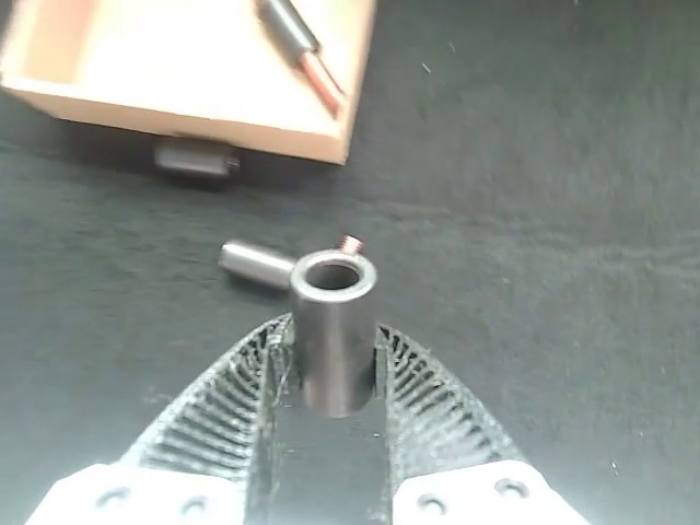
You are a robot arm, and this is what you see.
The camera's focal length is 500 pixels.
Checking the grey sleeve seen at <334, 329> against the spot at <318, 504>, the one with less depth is the grey sleeve seen at <334, 329>.
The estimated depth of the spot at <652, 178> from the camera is 246 mm.
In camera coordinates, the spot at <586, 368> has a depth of 238 mm.
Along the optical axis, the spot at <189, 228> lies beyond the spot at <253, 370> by 156 mm.
